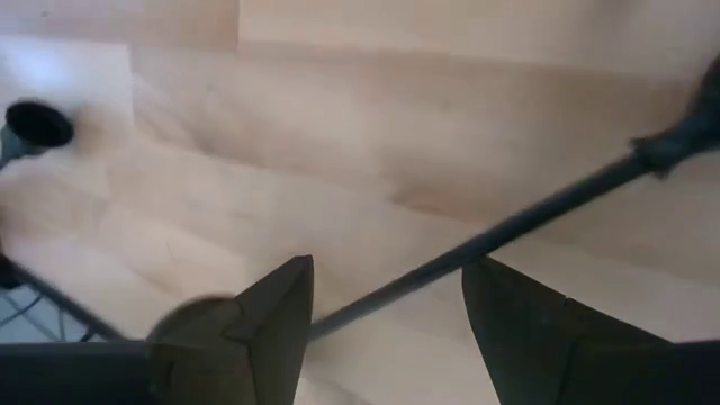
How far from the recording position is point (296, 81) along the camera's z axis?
137 mm

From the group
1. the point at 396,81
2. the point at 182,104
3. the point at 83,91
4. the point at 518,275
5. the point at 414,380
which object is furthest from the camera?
the point at 83,91

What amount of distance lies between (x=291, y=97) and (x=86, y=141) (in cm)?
16.8

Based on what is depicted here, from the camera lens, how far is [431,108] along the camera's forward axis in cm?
11.3

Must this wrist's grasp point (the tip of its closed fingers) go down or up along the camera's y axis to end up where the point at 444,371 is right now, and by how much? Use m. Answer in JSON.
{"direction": "down", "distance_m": 0.044}

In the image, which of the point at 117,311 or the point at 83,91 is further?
the point at 117,311

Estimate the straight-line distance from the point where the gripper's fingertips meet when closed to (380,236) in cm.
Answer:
2.6

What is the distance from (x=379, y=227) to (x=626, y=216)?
0.242 feet

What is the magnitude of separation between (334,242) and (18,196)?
0.319m

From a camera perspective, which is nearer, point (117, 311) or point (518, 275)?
point (518, 275)

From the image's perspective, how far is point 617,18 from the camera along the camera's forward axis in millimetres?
86

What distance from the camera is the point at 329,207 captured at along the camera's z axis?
5.65 inches

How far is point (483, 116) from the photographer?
10.6 centimetres

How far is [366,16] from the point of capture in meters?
0.118

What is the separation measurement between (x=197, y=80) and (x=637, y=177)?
16.7cm

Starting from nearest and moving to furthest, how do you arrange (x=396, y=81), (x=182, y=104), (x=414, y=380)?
1. (x=396, y=81)
2. (x=414, y=380)
3. (x=182, y=104)

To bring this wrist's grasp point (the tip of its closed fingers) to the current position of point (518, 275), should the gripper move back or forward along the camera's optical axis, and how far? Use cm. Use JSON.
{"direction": "back", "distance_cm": 2.2}

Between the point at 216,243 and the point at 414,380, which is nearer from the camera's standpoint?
the point at 414,380

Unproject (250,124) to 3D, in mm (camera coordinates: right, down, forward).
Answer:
(-45, -34, 154)

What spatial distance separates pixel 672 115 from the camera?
0.085m

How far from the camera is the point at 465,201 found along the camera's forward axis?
0.115m

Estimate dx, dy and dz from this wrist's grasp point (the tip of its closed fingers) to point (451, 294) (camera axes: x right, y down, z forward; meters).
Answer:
(0.022, 0.012, 0.017)

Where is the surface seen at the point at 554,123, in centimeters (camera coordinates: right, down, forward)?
(5.3, -2.2, 9.8)

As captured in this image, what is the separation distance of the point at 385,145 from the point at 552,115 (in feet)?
0.168

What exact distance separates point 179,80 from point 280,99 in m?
0.062

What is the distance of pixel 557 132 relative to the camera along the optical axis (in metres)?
0.098

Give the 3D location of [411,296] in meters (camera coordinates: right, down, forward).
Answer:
(0.020, 0.034, 0.135)
